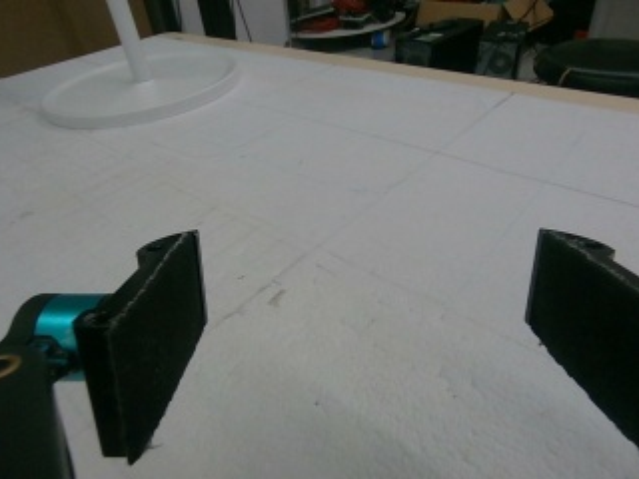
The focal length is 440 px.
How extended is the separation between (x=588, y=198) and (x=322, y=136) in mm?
186

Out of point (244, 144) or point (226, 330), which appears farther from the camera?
point (244, 144)

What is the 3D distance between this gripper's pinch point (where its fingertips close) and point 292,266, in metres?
0.11

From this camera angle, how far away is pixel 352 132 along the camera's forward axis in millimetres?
337

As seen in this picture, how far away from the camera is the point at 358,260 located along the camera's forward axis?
217mm

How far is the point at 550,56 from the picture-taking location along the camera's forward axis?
3.414ft

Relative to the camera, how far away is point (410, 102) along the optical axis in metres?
0.37

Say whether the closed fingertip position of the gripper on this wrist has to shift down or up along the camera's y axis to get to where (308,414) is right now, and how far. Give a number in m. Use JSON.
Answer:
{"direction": "down", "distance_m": 0.056}

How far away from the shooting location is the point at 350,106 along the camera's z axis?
379 millimetres

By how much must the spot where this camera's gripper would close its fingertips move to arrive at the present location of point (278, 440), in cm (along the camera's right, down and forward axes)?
(-2.3, 6.2, 3.5)

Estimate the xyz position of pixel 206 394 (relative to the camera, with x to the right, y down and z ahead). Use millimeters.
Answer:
(-43, 59, 165)

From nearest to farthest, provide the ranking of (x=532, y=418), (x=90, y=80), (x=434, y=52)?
(x=532, y=418) < (x=90, y=80) < (x=434, y=52)

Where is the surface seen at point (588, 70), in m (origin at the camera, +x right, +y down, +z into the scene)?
(0.593, -0.373, 0.948)

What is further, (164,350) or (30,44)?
(30,44)

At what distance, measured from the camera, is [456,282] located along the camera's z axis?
19.9 centimetres

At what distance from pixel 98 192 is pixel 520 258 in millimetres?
269

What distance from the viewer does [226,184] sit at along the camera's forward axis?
0.29m

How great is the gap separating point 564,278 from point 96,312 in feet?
0.28

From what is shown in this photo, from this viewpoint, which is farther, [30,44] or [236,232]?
[30,44]

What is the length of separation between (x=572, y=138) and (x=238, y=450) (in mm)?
288

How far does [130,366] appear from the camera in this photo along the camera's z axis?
0.07m

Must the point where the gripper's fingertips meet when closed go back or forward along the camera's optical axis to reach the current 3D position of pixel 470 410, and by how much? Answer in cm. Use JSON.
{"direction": "forward", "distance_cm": 3.7}

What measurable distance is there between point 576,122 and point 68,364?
350mm

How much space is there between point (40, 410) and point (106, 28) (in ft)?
7.31

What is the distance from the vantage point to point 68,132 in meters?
0.40

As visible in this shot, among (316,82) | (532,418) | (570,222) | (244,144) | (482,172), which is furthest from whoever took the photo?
(316,82)

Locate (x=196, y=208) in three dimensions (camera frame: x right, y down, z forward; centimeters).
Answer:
(-7.6, -1.9, 27.0)
